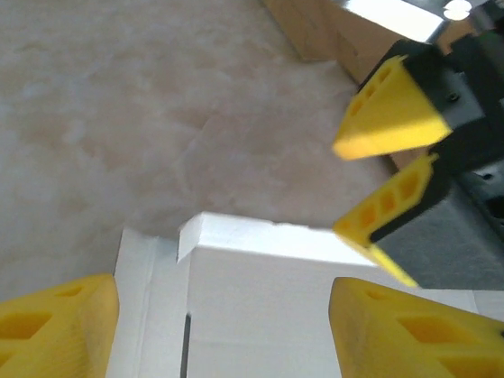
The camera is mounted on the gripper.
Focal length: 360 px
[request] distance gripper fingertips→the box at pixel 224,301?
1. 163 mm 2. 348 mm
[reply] 1. 163 mm
